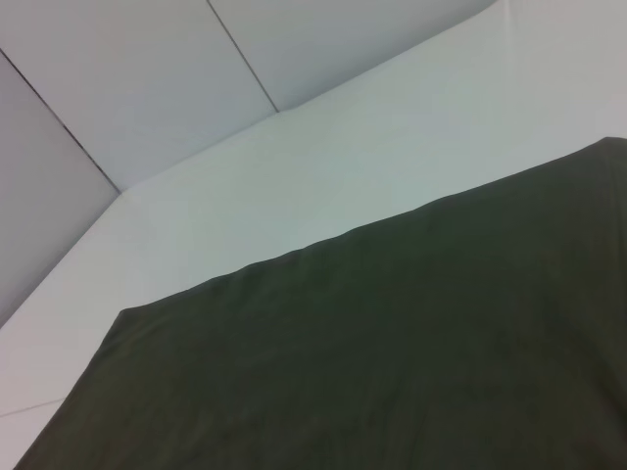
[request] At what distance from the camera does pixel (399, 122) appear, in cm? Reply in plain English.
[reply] That's 67.7 cm.
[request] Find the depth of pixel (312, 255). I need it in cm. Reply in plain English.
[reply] About 53.0 cm.
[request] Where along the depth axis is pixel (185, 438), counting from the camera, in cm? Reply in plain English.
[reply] Roughly 41.6 cm.
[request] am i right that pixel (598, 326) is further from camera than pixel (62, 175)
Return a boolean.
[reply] false
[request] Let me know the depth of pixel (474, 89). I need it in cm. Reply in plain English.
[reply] The camera is 63.3 cm from pixel (474, 89).
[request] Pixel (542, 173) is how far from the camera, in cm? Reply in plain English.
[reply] It's about 43.2 cm away.
